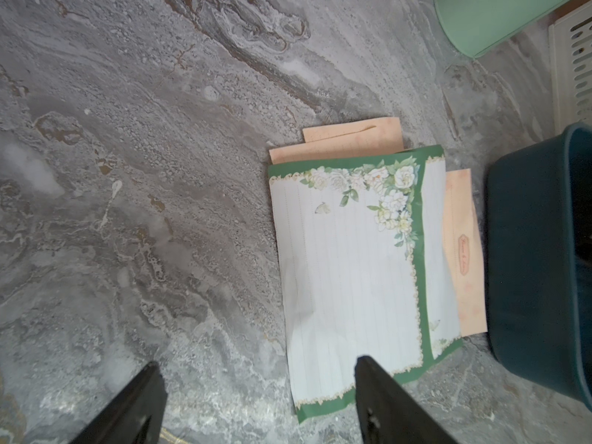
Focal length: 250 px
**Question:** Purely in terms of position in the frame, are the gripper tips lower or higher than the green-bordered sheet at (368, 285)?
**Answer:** lower

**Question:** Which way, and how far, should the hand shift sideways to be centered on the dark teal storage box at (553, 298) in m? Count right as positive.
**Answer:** 0.249

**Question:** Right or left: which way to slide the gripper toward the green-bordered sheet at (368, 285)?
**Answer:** right

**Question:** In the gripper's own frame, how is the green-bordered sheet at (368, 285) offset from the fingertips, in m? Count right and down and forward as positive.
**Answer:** [0.081, 0.033, 0.085]

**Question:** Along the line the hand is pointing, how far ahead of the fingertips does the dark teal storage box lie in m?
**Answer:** 0.099

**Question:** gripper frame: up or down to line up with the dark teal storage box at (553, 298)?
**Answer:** down

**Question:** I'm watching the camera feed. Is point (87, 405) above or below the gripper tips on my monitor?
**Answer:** below

